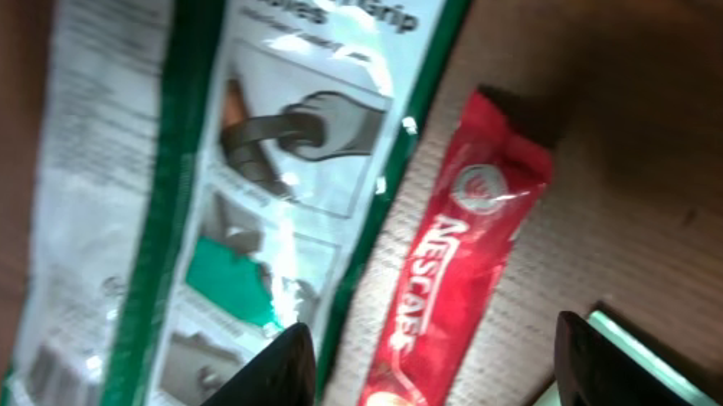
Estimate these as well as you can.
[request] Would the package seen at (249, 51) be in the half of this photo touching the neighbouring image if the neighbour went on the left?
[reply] yes
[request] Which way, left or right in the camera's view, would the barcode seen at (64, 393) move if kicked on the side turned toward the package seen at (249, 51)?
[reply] left
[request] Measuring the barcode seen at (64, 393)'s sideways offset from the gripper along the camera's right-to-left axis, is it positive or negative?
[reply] positive
